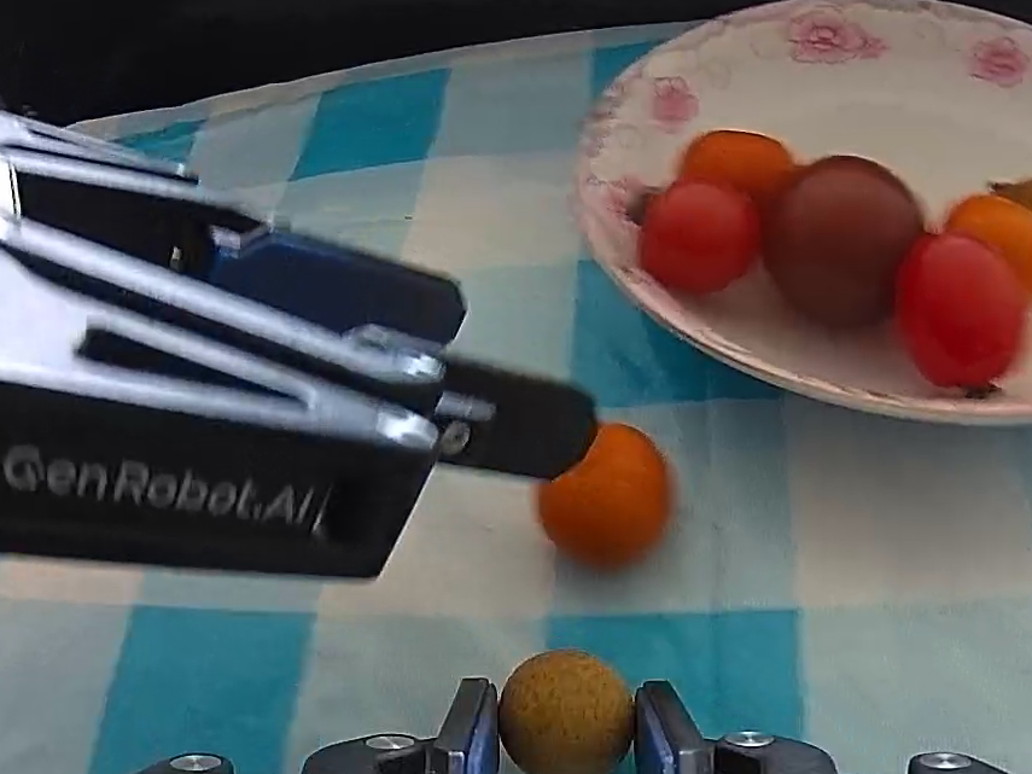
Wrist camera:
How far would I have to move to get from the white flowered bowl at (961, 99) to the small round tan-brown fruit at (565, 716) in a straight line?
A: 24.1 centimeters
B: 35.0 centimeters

A

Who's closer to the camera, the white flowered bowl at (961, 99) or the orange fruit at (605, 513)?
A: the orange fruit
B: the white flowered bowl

A

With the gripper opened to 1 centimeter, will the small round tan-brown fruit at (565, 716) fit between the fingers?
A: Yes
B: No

B

